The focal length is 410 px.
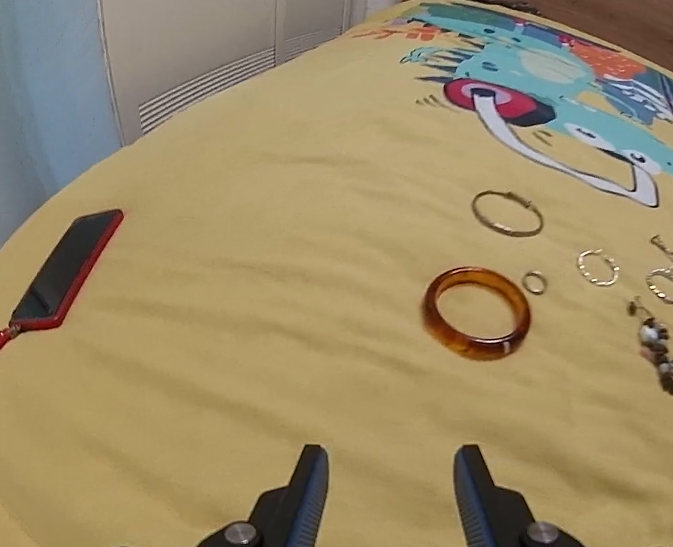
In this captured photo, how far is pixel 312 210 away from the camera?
0.36m

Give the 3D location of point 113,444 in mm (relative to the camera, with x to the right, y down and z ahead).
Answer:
(-141, 95, 209)

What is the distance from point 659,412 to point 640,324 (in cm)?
8.1

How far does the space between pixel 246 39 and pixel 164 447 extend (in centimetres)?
125.5

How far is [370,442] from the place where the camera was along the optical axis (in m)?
0.21

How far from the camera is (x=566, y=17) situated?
1.28 meters

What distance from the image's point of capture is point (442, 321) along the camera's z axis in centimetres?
26.1

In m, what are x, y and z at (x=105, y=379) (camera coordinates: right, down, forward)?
(-0.162, 0.064, 0.245)

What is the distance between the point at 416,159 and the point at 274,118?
22.3 centimetres

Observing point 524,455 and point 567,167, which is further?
point 567,167

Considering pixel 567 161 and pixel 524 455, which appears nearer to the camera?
pixel 524 455

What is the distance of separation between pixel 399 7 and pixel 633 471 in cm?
154.9

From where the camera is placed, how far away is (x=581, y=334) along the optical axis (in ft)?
0.85

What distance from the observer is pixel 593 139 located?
0.51 metres

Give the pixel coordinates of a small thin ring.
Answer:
[535,281]

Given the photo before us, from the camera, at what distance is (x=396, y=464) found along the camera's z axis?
200 mm

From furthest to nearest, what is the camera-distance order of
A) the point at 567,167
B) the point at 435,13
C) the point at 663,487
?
the point at 435,13 → the point at 567,167 → the point at 663,487

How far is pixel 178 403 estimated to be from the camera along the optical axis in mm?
229
